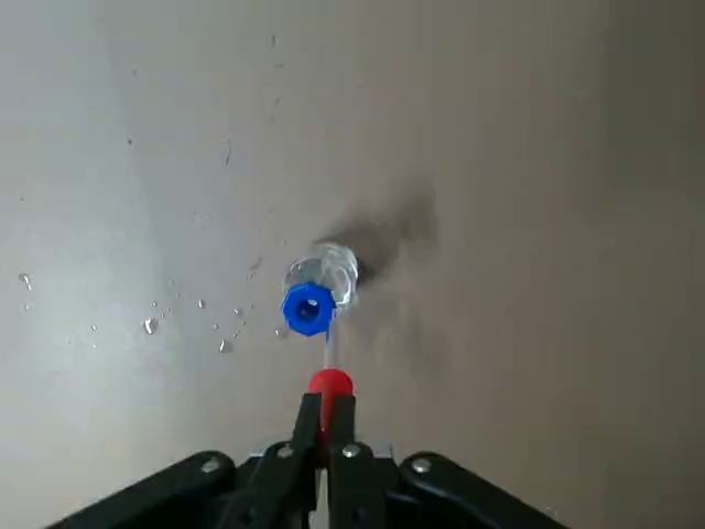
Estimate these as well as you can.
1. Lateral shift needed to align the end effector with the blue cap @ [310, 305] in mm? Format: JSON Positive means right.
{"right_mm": -22}
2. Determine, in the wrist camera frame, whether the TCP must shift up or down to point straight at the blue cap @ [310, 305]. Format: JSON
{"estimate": "up"}
